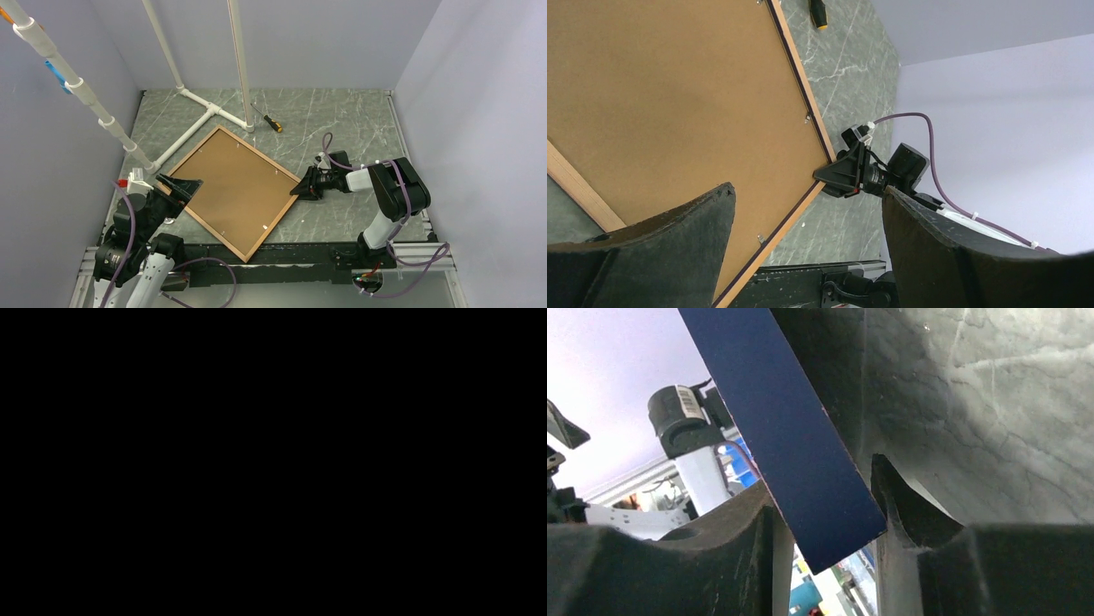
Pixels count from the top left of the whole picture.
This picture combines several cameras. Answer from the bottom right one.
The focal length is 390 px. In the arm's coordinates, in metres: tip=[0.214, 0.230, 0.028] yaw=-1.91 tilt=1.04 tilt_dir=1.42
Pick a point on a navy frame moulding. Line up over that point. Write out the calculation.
Navy frame moulding: pixel (762, 376)
Going straight down, the gripper lands at: (884, 434)
Error right in the image ≈ -0.004 m
Error up in the image ≈ 0.061 m
Image right, in the arm's axes = (cos(yaw), sin(yaw)) = (cos(-1.91), sin(-1.91)) = (-0.333, -0.943)
Image up, in the arm's axes = (-sin(yaw), cos(yaw)) = (0.943, -0.333)
Move = error right × image right + error up × image up = -0.004 × (-0.333, -0.943) + 0.061 × (0.943, -0.333) = (0.059, -0.017) m
New position = tip + move = (0.214, 0.230) + (0.059, -0.017) = (0.273, 0.213) m
Distance to move = √(0.059² + (-0.017)²) = 0.061 m
Already lined up (within 0.02 m)? 0.061 ≥ 0.02, so no
